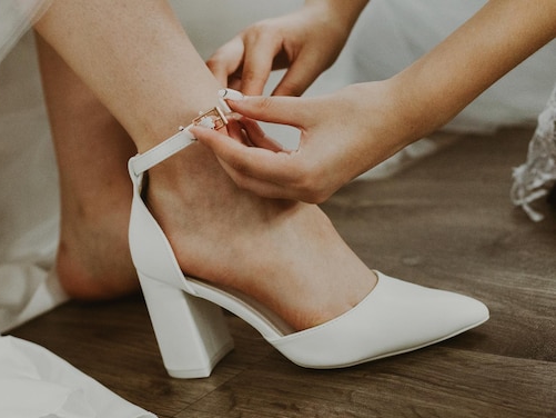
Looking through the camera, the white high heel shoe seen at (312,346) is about 85.9 cm away.
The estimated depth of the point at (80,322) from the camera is 106.2 cm.
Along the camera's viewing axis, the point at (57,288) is 111.9 cm out.
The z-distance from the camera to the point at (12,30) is 89.3 cm.
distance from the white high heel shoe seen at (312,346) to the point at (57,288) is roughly 32.7 cm
